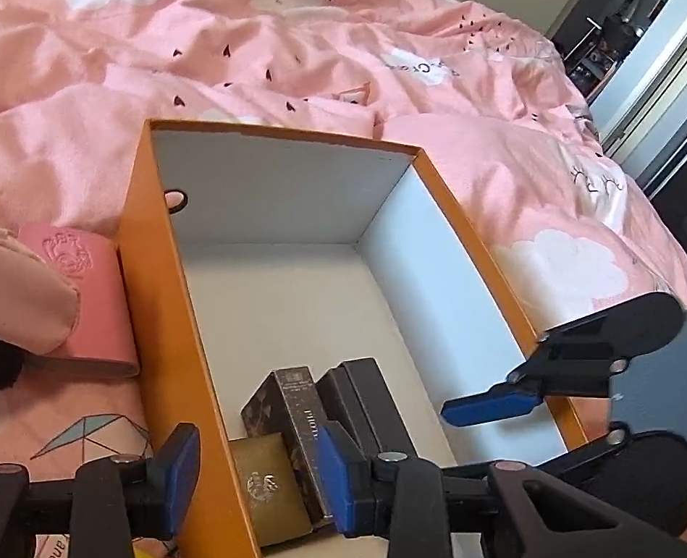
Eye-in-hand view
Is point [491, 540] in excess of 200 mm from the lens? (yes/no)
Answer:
No
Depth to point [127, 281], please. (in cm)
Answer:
32.8 cm
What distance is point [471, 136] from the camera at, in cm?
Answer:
56.3 cm
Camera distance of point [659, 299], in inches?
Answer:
9.4 in
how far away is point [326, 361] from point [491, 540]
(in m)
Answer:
0.309 m
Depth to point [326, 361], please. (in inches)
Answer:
15.5 in
